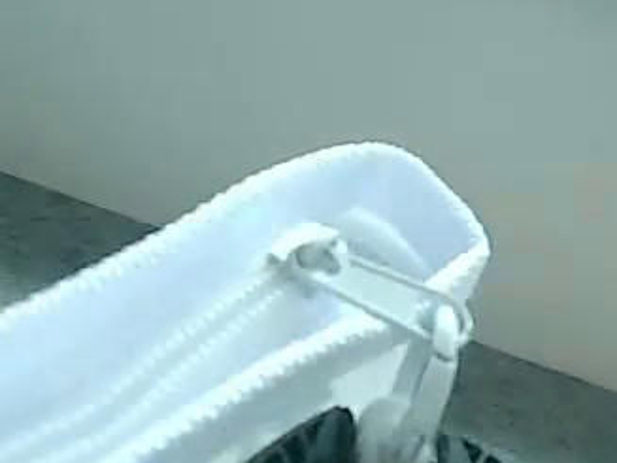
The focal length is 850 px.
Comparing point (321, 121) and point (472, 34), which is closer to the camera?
point (472, 34)

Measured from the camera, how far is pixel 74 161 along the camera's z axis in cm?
55.1

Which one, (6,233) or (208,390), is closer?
(208,390)

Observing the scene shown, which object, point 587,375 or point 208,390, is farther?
point 587,375

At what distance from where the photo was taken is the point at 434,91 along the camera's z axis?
462 millimetres

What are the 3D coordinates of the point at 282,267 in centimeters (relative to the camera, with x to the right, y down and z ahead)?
(-0.4, 0.6, 14.2)

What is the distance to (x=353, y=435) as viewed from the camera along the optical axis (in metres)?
0.123

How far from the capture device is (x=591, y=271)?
47.3cm

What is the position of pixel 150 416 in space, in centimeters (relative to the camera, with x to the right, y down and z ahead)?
(-2.3, 2.8, 13.0)

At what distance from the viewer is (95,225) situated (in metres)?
0.493

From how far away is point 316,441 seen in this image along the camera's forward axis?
119mm

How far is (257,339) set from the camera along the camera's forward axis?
138mm

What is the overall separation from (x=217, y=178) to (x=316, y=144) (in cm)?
6.7

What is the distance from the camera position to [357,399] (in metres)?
0.136

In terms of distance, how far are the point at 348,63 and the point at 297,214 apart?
332 millimetres

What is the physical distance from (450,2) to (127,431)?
0.357 m

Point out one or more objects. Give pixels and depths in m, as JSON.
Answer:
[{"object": "slider", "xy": [314, 261], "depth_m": 0.143}]

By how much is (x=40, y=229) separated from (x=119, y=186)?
2.93 inches
